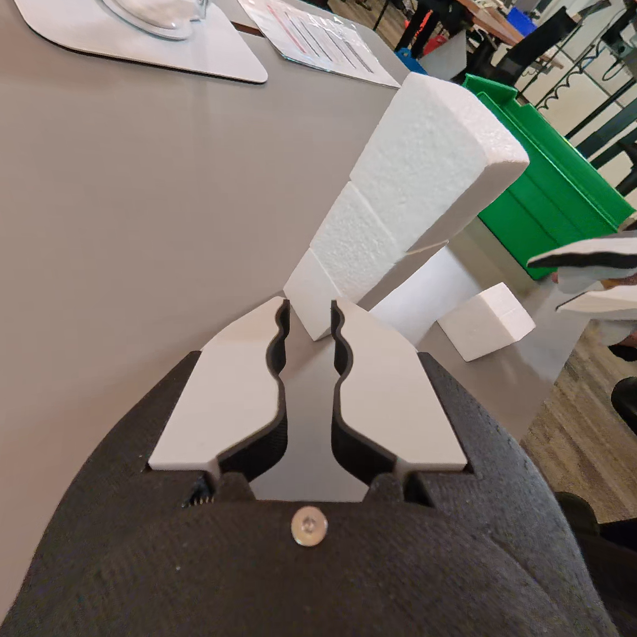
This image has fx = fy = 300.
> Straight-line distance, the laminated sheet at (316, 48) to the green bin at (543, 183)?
40.5 centimeters
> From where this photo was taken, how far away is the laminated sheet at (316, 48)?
48.9 centimeters
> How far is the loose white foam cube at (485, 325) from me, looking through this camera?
25.6 centimeters
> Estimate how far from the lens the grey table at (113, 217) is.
19.2 centimeters
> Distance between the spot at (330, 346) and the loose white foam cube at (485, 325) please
13.9 centimeters
